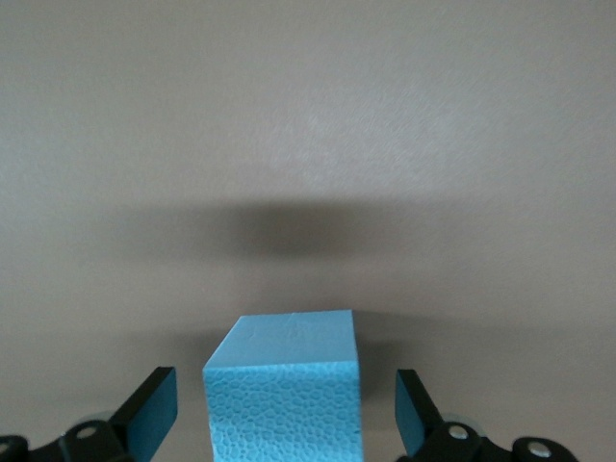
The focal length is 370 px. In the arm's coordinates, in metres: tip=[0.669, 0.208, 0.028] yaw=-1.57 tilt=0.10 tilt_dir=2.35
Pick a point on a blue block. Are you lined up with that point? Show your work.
Blue block: pixel (283, 395)
Going straight down, the gripper lands at: (287, 376)
Error right in the picture ≈ 0.003 m
Error up in the picture ≈ 0.009 m, after correcting for the viewing angle (in raw pixels, the point is below the landing spot)
Picture right, in the arm's axes = (cos(yaw), sin(yaw)) = (cos(-1.57), sin(-1.57)) = (0.001, -1.000)
Picture up, in the arm's axes = (-sin(yaw), cos(yaw)) = (1.000, 0.001)
Move = error right × picture right + error up × picture up = 0.003 × (0.001, -1.000) + 0.009 × (1.000, 0.001) = (0.009, -0.003) m
Target = tip + move = (0.669, 0.208) + (0.009, -0.003) = (0.678, 0.205) m
Distance to move = √(0.009² + (-0.003)²) = 0.009 m
Lined up (within 0.02 m)? 0.009 < 0.02, so yes
